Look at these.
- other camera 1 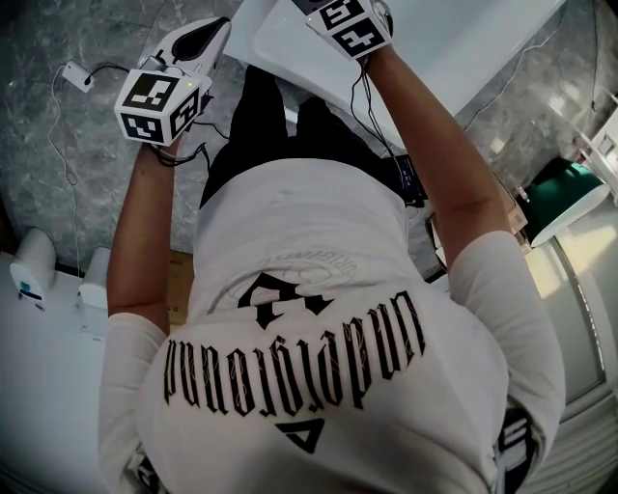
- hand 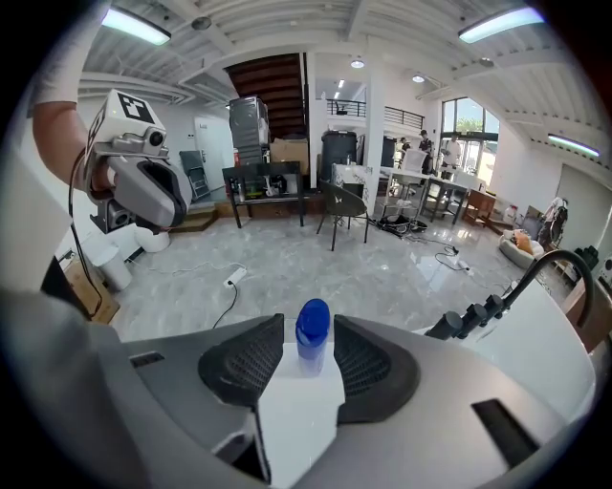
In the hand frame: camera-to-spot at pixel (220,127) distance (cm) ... 319
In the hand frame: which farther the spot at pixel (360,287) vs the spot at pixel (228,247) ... spot at pixel (228,247)
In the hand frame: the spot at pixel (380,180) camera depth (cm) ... 223
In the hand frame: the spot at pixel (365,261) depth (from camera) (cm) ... 137
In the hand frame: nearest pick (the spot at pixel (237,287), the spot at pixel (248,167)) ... spot at pixel (237,287)
